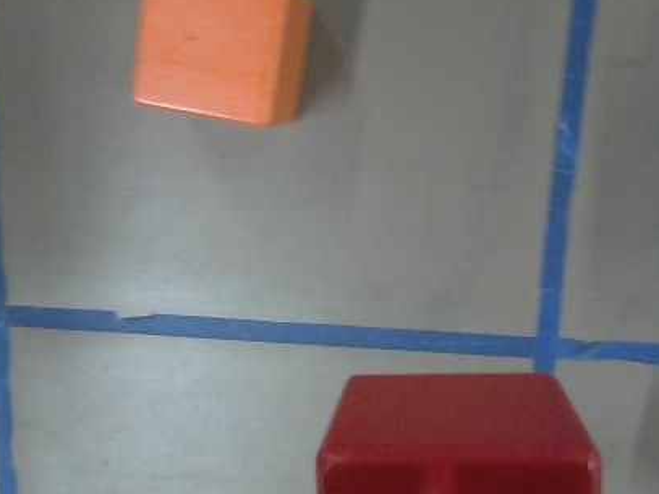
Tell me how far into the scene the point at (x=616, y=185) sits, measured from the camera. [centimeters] 30.4 centimeters
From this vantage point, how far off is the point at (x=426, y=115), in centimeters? 31.0 centimeters
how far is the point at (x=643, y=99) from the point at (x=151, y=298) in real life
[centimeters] 22.5 centimeters
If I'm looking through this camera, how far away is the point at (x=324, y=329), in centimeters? 33.3 centimeters
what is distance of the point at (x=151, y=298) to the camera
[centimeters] 34.1 centimeters
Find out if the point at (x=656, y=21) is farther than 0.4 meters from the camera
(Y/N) N
